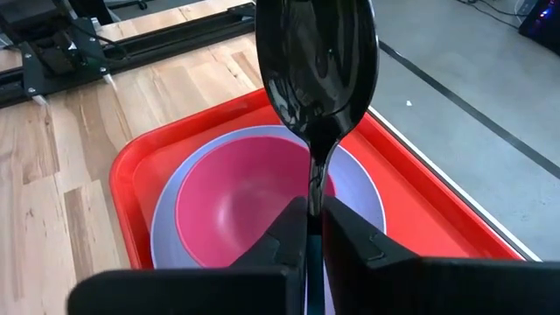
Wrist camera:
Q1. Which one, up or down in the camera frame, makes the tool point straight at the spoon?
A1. Up

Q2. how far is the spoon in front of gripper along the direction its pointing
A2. Roughly 0.006m

